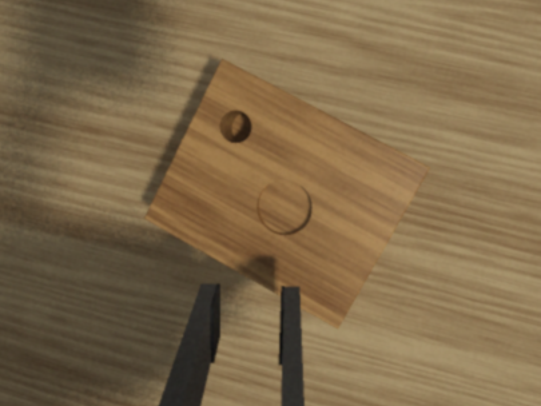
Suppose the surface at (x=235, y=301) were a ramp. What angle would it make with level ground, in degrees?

0

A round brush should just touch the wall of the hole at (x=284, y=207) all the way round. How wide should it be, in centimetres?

2.1

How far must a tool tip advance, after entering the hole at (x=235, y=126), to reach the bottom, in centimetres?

1.8

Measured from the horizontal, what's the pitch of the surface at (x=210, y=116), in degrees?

0

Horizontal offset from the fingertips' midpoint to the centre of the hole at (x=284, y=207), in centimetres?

3.1

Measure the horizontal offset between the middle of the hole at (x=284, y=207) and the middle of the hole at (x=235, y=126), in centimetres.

3.6

